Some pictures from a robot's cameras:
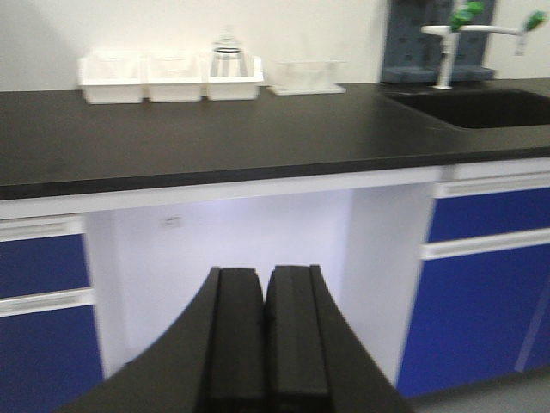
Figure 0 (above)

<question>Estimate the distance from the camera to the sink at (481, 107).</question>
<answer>130.6 cm</answer>
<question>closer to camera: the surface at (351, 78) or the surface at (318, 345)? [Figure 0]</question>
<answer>the surface at (318, 345)</answer>
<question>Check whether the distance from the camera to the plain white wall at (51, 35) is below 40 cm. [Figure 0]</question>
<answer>no</answer>
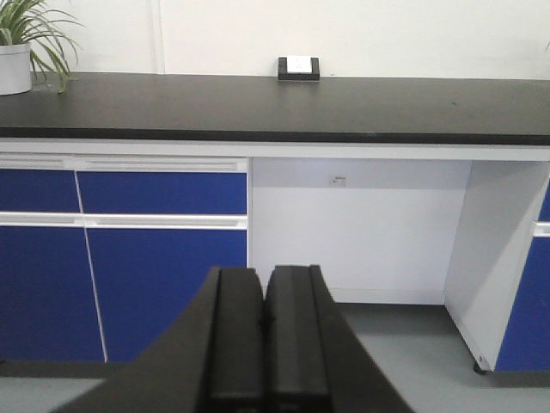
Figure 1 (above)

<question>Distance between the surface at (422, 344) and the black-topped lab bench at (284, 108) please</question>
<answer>88.8 cm</answer>
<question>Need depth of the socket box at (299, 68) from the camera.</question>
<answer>147.4 cm</answer>
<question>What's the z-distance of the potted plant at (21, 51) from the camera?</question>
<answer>115.1 cm</answer>
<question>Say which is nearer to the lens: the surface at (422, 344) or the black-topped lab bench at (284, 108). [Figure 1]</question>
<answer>the black-topped lab bench at (284, 108)</answer>
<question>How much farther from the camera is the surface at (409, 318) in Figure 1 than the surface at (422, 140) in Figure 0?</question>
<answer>61.0 cm</answer>
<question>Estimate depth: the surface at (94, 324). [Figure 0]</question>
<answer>81.9 cm</answer>
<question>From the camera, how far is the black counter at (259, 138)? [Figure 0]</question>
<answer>85.8 cm</answer>
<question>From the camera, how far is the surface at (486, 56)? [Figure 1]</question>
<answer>152.2 cm</answer>
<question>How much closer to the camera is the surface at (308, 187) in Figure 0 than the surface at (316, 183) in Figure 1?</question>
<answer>57.1 cm</answer>
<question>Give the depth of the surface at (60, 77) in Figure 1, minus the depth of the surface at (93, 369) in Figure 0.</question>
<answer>42.9 cm</answer>
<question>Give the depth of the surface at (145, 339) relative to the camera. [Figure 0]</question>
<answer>123.1 cm</answer>
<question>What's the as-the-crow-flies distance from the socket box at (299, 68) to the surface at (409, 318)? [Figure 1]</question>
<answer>94.7 cm</answer>
